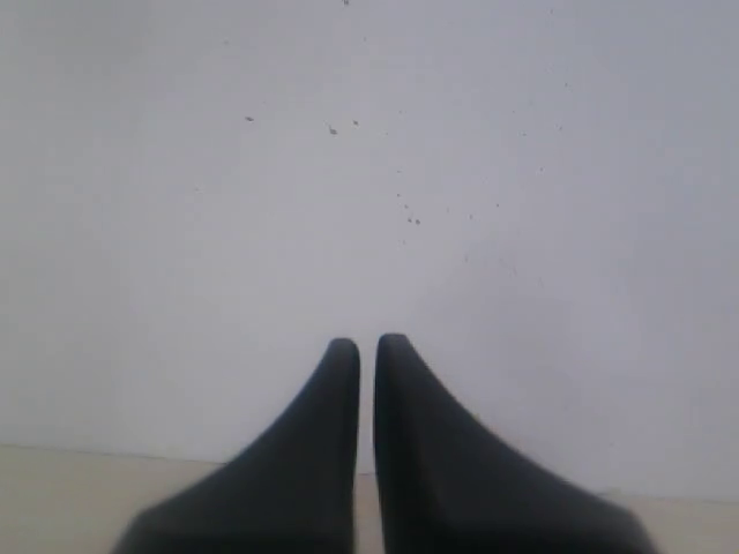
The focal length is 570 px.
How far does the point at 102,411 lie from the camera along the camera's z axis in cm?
65.8

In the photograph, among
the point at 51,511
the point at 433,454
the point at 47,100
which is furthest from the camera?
the point at 47,100

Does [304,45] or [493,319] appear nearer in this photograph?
[304,45]

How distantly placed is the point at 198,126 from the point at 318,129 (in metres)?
0.129

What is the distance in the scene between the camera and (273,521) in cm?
5.3

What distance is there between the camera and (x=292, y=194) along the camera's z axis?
63.2 centimetres

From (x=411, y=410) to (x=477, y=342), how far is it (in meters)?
0.599

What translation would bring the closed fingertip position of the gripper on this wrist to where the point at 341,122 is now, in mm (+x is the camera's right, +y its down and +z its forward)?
(-30, -173, 503)

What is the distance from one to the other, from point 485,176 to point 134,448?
51.2 centimetres

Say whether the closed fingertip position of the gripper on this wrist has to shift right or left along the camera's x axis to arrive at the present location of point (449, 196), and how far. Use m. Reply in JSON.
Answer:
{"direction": "right", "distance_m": 0.091}

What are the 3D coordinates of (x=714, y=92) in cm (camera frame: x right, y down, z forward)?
(38.3, -17.5, 63.3)

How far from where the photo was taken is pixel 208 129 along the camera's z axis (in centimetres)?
61.8

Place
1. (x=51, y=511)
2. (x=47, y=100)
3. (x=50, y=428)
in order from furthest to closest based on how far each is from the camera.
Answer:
(x=50, y=428) > (x=47, y=100) > (x=51, y=511)

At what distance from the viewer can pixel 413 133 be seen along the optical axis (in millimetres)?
627

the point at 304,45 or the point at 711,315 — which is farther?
the point at 711,315

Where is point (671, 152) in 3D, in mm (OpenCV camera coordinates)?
(340, -110, 642)

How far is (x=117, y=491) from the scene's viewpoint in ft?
1.978

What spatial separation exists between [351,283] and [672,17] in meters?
0.452

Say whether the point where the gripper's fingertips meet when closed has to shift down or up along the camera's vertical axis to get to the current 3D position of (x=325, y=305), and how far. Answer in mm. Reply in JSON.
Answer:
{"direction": "down", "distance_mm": 30}

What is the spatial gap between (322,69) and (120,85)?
0.215m

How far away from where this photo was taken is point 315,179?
24.84 inches

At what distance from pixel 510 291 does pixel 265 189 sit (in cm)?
30.4

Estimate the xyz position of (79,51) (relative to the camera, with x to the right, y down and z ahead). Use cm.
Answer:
(-30.2, -21.0, 60.1)

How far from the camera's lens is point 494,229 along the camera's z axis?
0.647m

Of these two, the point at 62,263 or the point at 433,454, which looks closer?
the point at 433,454

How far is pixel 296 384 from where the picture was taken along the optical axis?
2.176 ft

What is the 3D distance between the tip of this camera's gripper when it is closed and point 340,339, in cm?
54.4
